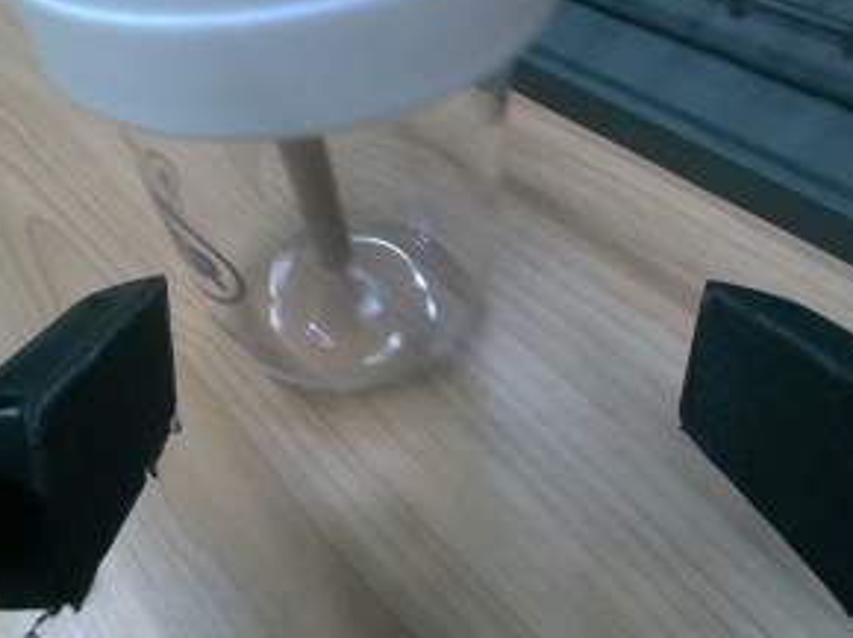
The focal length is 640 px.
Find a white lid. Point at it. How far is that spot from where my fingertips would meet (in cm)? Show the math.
Where the fingertips would meet: at (414, 322), depth ≈ 11.2 cm
White lid: at (216, 33), depth ≈ 6.8 cm
Forward = object depth - fingertip depth = 6.8 - 11.2 = -4.4 cm
Right of the fingertips ≈ -2.5 cm
Down from the fingertips ≈ -3.3 cm
Straight-line distance = √(forward² + right² + down²) = √((-4.4)² + (-2.5)² + (-3.3)²) = 6.0 cm
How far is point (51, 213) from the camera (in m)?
0.205
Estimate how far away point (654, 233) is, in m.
0.177
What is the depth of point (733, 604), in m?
0.120
